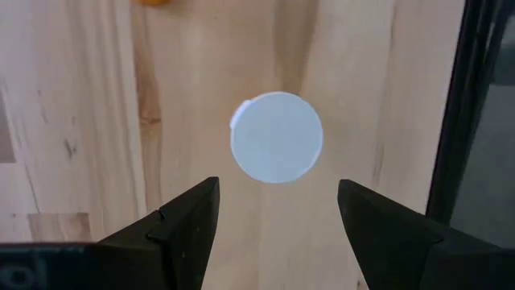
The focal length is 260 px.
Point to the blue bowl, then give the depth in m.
I'd need a view that shows the blue bowl, and this one doesn't.
In the image from the wrist camera, what shift lines the gripper up on the round white cap at (277, 138)?
Left: 0.002 m, up: 0.017 m.
